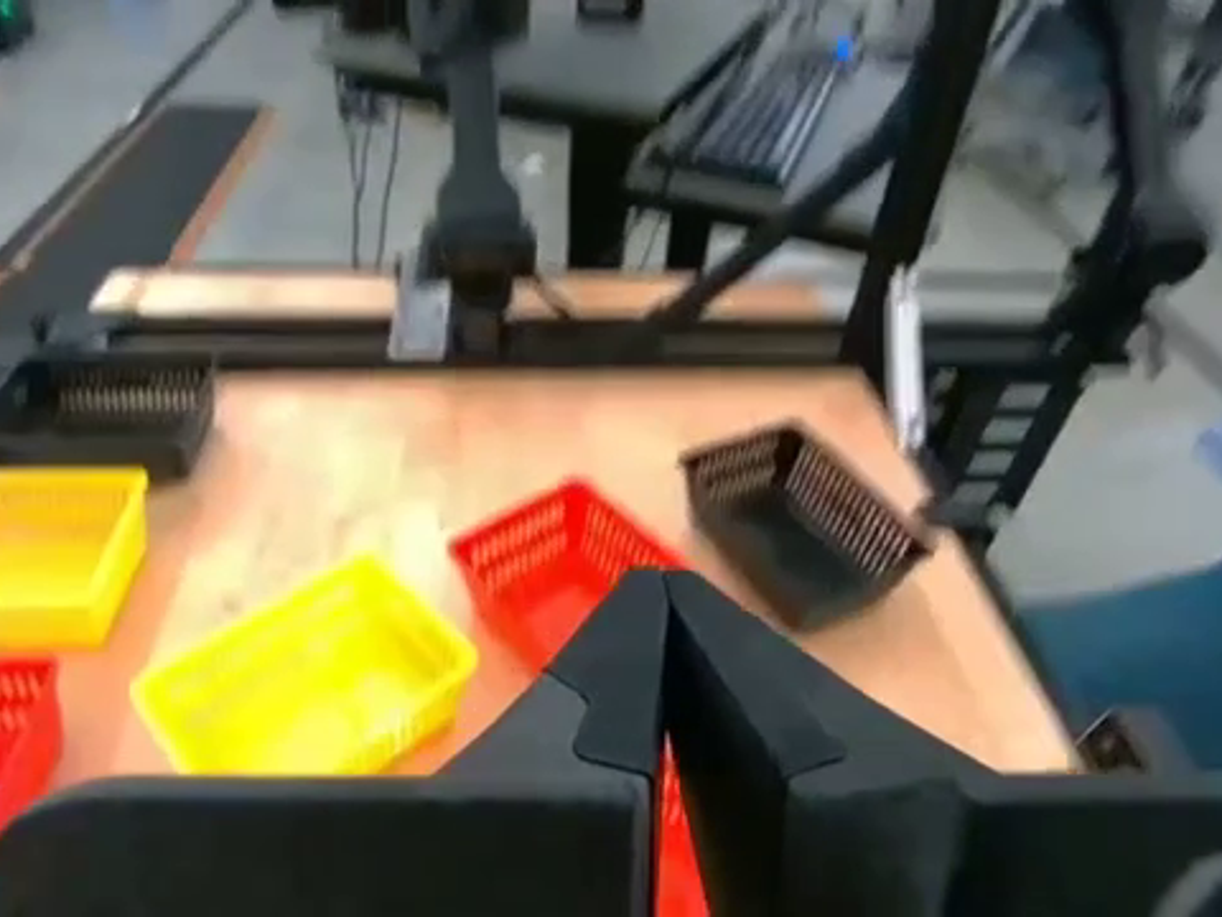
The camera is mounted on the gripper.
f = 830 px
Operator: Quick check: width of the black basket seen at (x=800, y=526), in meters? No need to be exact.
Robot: Maybe 0.16 meters.
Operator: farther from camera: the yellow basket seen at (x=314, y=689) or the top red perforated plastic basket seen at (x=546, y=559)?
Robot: The top red perforated plastic basket, I'd say.
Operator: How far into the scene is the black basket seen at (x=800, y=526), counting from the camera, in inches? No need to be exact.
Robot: Somewhere near 25 inches.
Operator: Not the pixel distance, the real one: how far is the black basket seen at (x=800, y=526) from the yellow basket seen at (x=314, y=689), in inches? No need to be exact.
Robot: It comes to 14 inches.
